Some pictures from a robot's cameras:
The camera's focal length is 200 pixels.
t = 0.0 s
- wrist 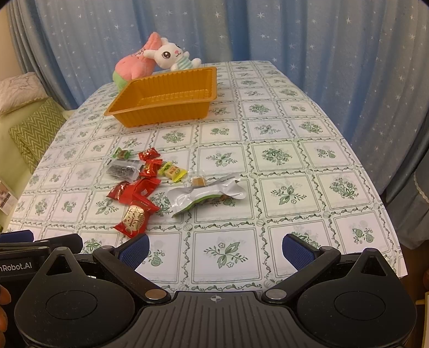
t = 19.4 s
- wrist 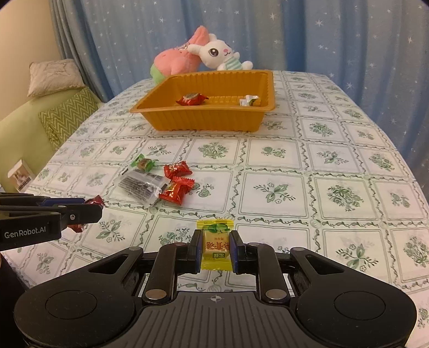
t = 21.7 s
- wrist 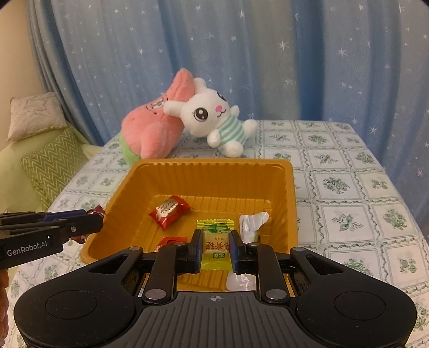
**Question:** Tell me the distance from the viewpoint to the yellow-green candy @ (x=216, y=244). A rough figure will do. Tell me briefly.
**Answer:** Estimated at 13 centimetres.

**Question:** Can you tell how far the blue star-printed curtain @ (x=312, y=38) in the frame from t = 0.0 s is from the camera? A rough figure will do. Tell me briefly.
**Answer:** Maybe 69 centimetres.

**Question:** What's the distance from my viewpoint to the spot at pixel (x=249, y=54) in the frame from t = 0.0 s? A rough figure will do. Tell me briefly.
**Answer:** It's 84 centimetres away.

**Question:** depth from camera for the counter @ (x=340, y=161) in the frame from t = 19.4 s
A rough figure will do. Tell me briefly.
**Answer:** Somewhere near 29 centimetres.

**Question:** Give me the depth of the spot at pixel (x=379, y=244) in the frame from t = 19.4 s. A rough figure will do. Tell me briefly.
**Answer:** I'd estimate 17 centimetres.

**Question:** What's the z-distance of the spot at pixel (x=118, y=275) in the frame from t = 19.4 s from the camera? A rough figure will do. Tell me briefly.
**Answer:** It's about 6 centimetres away.

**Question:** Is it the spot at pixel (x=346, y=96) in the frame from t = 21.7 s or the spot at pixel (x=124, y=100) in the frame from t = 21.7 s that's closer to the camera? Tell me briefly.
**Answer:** The closer one is the spot at pixel (x=346, y=96) in the frame from t = 21.7 s.

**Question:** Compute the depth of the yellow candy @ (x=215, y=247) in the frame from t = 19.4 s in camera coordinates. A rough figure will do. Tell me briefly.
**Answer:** The camera is 13 centimetres from the yellow candy @ (x=215, y=247) in the frame from t = 19.4 s.

